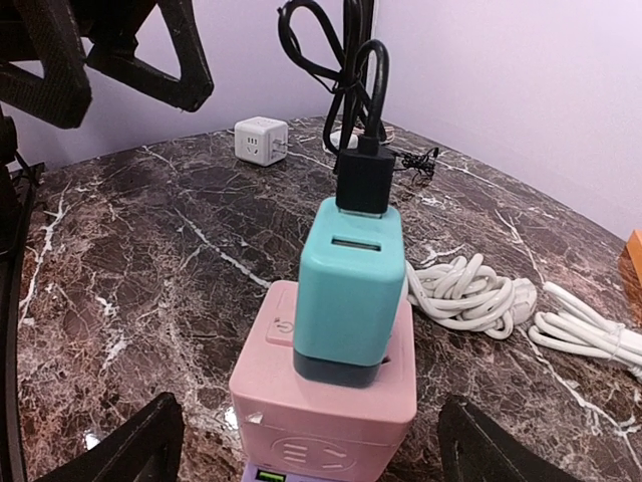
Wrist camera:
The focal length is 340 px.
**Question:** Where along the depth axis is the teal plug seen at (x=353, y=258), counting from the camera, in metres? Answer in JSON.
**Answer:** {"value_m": 0.080}

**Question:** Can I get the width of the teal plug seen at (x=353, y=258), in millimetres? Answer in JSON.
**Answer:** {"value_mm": 25}

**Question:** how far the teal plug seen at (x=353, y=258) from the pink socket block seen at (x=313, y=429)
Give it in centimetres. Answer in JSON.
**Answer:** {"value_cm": 5.9}

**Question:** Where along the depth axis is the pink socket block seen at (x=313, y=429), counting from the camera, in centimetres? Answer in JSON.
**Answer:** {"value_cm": 9.8}

